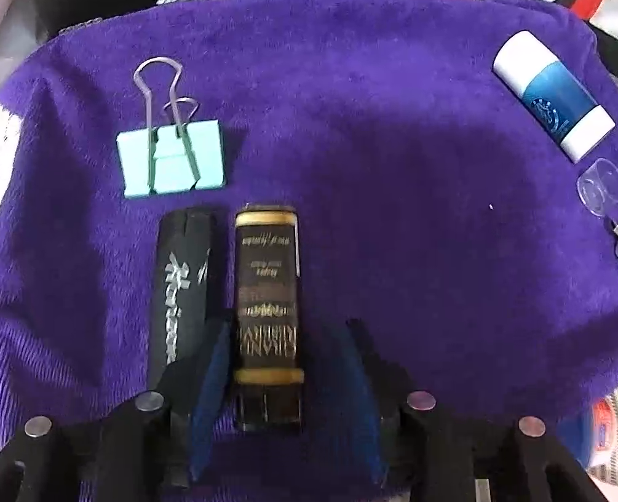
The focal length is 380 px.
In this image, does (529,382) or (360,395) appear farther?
(529,382)

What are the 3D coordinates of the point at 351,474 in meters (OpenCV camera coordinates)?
(0.015, 0.075, 0.111)

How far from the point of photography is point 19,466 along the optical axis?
4.9cm

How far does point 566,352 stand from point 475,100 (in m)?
0.135

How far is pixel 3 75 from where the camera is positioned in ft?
0.516

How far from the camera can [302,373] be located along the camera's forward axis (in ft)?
0.385

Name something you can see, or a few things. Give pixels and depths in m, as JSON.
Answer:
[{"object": "black pen-like stick", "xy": [178, 293], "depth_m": 0.120}, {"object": "purple towel", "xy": [414, 188], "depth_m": 0.156}, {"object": "gold-trimmed black lighter", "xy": [267, 299], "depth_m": 0.124}, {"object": "mint binder clip", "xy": [171, 160], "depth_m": 0.138}]

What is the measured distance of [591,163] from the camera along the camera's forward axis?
6.91 inches

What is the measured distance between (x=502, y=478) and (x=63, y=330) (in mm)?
135

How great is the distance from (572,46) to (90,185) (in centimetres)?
29.9

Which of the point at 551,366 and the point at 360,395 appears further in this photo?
the point at 551,366

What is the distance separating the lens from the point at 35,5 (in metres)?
0.140

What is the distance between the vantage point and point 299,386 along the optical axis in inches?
4.52

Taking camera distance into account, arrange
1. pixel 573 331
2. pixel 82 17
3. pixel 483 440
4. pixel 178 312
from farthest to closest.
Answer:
pixel 82 17
pixel 573 331
pixel 178 312
pixel 483 440

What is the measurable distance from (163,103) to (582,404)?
236 mm

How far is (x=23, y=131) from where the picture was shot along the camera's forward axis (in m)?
0.117

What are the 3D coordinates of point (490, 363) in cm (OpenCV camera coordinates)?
(7.1, 4.4, 13.1)

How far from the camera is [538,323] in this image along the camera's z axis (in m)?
0.139
